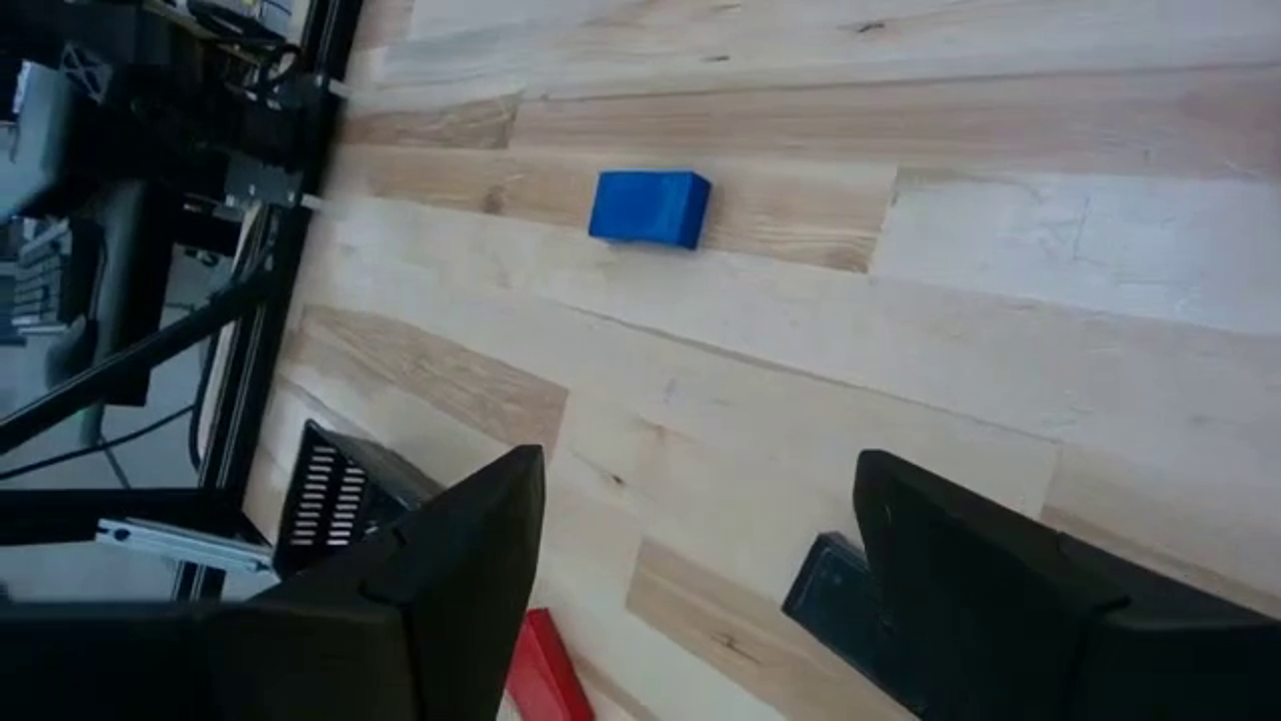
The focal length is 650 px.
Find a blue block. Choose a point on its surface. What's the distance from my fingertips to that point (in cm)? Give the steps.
Where the fingertips would meet: at (704, 475), depth ~ 10.9 cm
Blue block: at (651, 201), depth ~ 31.7 cm
Forward = object depth - fingertip depth = 31.7 - 10.9 = 20.8 cm
Right of the fingertips ~ -0.5 cm
Down from the fingertips ~ -9.8 cm
Distance = sqrt(forward**2 + right**2 + down**2) = sqrt(20.8**2 + (-0.5)**2 + (-9.8)**2) = 23.0 cm
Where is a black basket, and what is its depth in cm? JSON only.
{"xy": [381, 483], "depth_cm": 36.9}
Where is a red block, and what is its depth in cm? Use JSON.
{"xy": [545, 687], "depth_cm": 32.0}
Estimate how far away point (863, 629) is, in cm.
22.7
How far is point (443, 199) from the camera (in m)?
0.47
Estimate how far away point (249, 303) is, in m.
0.61
